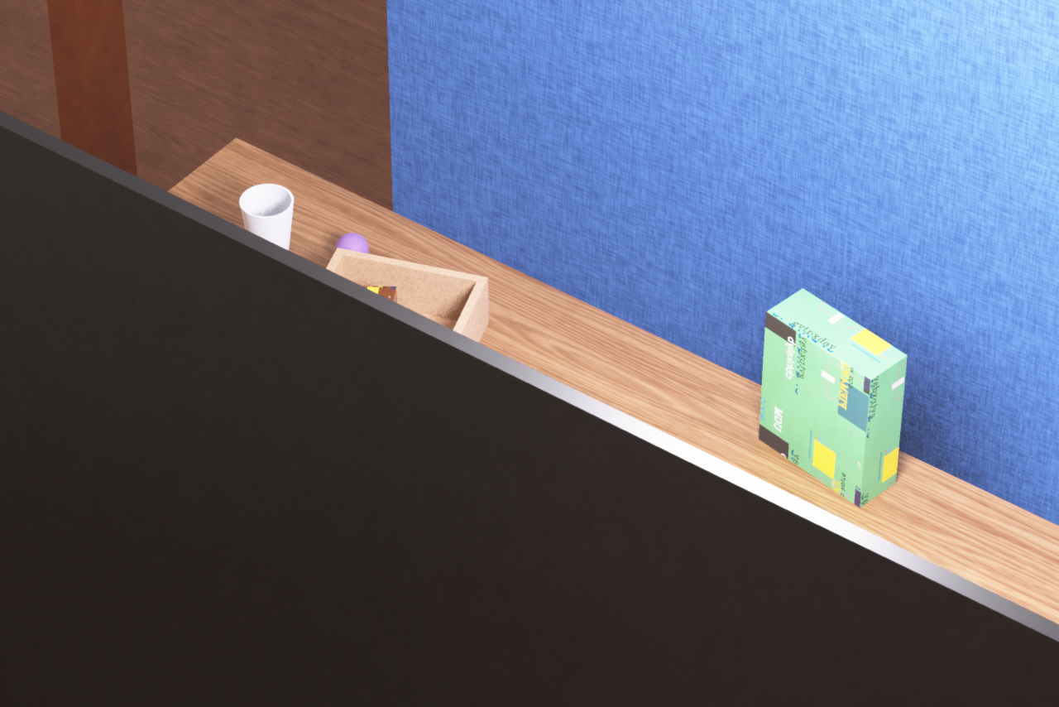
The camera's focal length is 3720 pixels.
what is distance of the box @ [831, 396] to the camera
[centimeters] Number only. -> 439
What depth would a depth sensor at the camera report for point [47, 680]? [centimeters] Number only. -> 467
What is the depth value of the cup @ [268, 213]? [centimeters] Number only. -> 481
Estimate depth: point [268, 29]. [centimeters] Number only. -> 673
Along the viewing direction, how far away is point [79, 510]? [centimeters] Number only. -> 441
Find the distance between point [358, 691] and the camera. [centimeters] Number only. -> 425
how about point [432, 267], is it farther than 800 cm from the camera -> no
